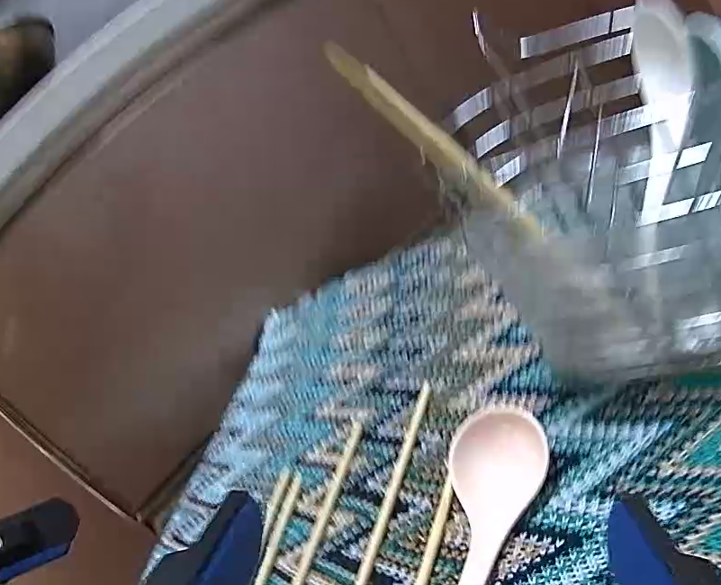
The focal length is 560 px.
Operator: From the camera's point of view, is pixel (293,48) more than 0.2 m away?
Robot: yes
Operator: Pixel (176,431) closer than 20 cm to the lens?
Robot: no
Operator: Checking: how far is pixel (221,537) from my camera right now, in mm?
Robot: approximately 91 mm
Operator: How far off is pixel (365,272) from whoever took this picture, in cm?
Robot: approximately 51.1 cm
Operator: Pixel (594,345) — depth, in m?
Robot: approximately 0.231 m
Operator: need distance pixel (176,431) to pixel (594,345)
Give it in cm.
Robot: approximately 45.9 cm
